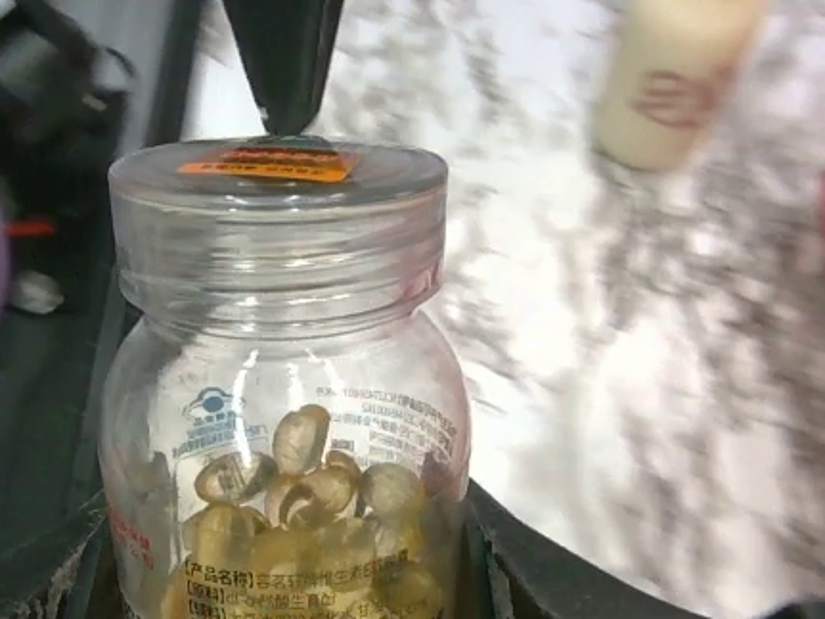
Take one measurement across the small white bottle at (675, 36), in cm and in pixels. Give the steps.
Actual span ≈ 7.1 cm
Endpoints: (625, 20), (741, 58)
Span in the image = √((741 − 625)² + (58 − 20)²) = 122 px
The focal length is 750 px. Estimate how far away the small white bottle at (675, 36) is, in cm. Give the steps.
Distance = focal length × actual span / span in the image = 750 × 7.1 / 122 = 43.6 cm
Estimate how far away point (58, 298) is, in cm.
50.3
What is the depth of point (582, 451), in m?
0.436
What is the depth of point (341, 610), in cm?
8.7
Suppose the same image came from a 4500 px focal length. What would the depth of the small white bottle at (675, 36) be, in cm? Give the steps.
Distance = focal length × actual span / span in the image = 4500 × 7.1 / 122 = 261.9 cm
